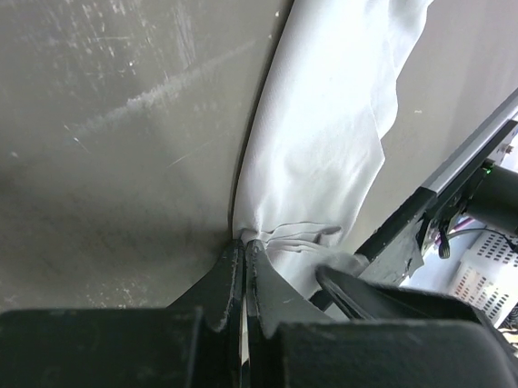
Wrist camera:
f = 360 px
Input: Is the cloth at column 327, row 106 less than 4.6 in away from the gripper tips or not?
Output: yes
